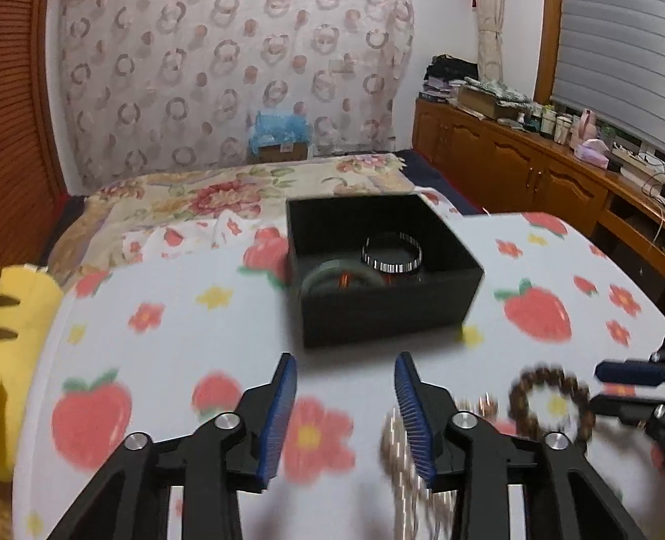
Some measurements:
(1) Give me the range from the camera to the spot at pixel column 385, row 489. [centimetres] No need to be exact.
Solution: 14 cm
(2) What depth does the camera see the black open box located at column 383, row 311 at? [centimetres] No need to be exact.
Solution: 20 cm
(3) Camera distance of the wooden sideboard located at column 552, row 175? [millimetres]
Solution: 1133 mm
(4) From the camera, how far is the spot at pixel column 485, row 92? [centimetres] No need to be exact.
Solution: 136 cm
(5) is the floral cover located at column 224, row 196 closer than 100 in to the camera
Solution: yep
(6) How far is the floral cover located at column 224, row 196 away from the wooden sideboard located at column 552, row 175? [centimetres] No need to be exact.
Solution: 139 cm
